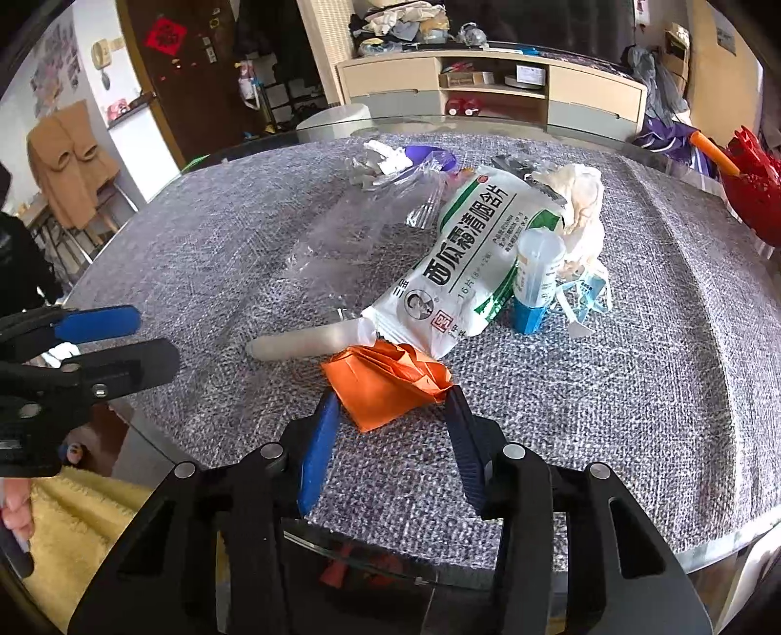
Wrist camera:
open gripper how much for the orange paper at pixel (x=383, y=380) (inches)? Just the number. 1.6
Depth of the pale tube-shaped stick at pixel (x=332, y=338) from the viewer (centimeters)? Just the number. 13.2
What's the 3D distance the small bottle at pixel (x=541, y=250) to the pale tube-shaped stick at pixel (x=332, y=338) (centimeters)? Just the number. 9.5
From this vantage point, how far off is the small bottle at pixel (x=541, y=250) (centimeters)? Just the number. 10.1
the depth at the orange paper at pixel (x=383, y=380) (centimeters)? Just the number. 11.6
